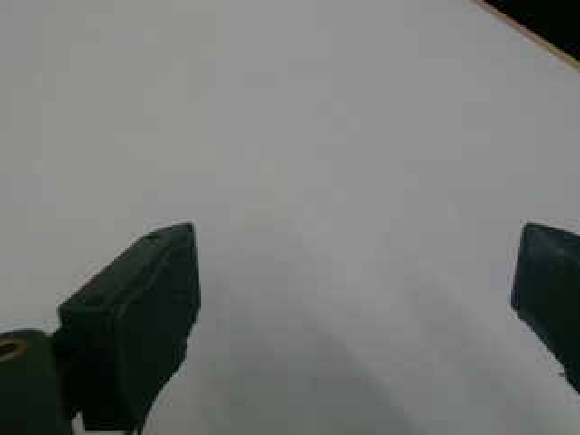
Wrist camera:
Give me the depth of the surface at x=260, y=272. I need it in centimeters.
roughly 13.8cm
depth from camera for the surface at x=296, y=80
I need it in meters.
roughly 0.218m
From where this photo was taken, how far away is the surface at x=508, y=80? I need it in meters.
roughly 0.280m
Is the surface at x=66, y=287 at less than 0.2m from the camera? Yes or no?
yes
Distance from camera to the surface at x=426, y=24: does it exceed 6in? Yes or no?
yes
